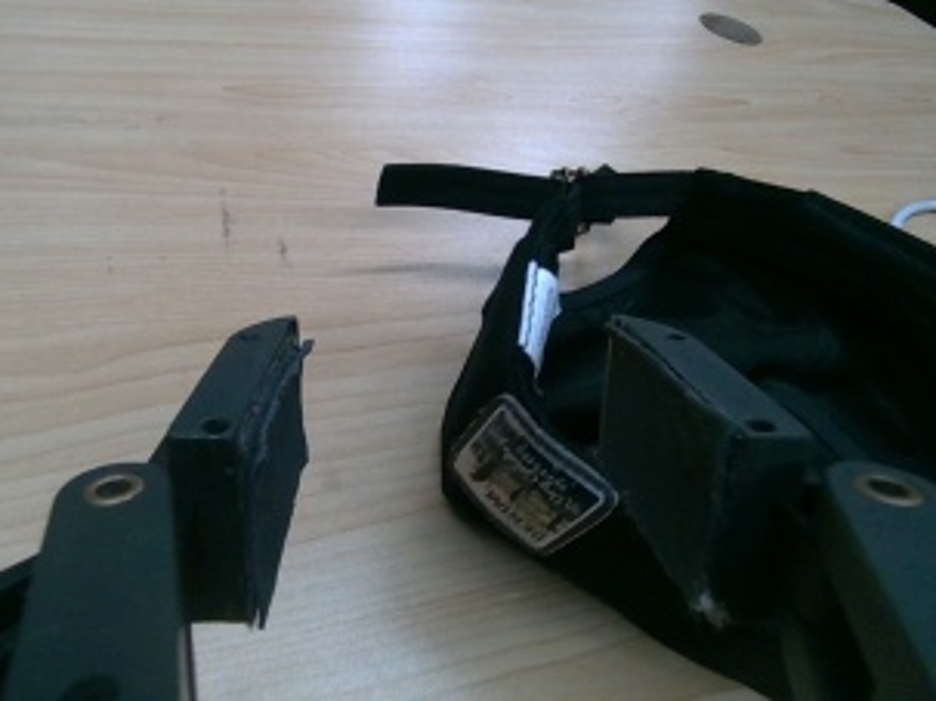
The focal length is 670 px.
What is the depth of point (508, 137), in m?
0.340
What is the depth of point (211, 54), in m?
0.343
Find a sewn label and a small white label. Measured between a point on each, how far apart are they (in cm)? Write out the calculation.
Sewn label: pixel (545, 495), depth: about 14.2 cm
Small white label: pixel (539, 310), depth: about 16.0 cm
Offset across the image: about 4.0 cm
Depth offset = 16.0 - 14.2 = 1.8 cm
Distance = sqrt(offset across the image^2 + depth offset^2) = sqrt(4.0^2 + 1.8^2) = 4.4 cm
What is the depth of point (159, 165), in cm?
27.6
